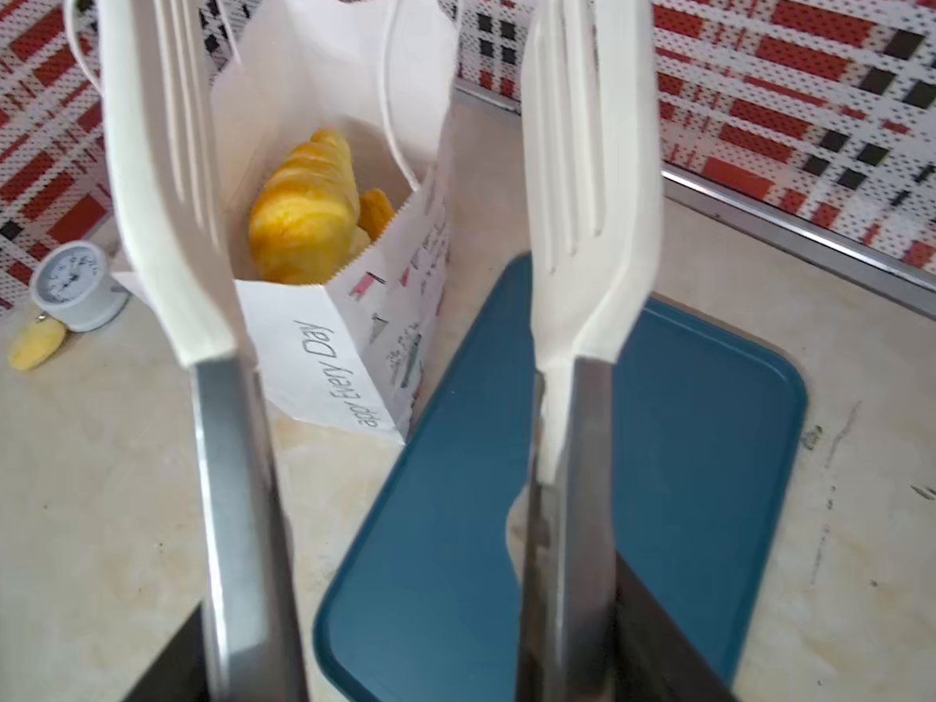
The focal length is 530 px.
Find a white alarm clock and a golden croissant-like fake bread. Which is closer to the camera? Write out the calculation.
White alarm clock: pixel (73, 288), depth ≈ 56.5 cm
Golden croissant-like fake bread: pixel (305, 213), depth ≈ 32.2 cm
Depths: 32.2 < 56.5
Closer to the camera: golden croissant-like fake bread
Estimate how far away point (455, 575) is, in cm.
41.5
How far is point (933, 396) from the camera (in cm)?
42.5
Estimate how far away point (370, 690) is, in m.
0.391
